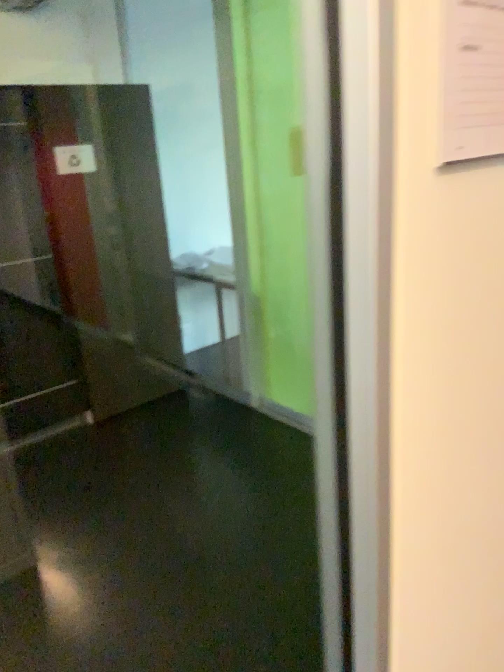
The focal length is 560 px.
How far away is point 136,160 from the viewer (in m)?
3.25

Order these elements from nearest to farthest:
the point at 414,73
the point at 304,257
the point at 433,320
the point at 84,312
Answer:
the point at 414,73 → the point at 433,320 → the point at 304,257 → the point at 84,312

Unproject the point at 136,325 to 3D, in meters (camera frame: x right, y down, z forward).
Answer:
(-0.70, -0.02, 3.47)

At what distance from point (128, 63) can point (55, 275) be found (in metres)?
1.67

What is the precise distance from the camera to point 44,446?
314cm

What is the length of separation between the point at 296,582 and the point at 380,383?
1.71 meters

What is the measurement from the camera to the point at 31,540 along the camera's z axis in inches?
94.2

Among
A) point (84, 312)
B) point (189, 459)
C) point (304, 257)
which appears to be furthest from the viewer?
point (84, 312)

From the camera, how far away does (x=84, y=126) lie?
9.90 ft

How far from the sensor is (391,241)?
57 cm

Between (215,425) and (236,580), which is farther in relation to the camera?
(215,425)

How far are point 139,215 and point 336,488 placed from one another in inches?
113

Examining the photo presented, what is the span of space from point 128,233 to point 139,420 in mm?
1116

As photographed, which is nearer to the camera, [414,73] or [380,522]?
[414,73]

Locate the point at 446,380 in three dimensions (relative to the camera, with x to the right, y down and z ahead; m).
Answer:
(0.24, 0.06, 0.70)

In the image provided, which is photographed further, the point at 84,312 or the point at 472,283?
the point at 84,312

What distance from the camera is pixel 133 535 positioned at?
2.39m

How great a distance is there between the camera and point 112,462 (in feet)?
9.73

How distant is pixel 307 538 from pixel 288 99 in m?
1.95

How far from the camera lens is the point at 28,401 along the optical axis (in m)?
3.09

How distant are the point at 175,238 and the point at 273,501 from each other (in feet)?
7.67

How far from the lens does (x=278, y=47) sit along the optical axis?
2.65 m

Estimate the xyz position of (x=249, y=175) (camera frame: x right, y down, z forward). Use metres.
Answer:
(-0.01, -0.82, 3.02)
